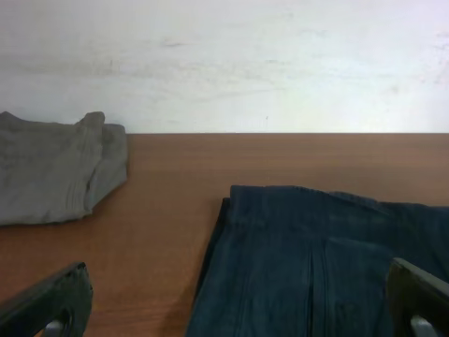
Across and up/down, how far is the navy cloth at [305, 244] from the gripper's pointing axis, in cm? 7.6 cm right; 16.0 cm down.
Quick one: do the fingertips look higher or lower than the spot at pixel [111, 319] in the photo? Higher.
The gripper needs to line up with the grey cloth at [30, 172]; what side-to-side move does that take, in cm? 28.9 cm left.
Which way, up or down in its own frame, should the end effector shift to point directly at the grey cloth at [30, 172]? Down.
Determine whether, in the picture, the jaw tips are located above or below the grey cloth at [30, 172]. Below.
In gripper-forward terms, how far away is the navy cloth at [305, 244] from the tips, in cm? ~20.6 cm.
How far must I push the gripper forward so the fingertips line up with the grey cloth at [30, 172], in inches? ~11.8 in.
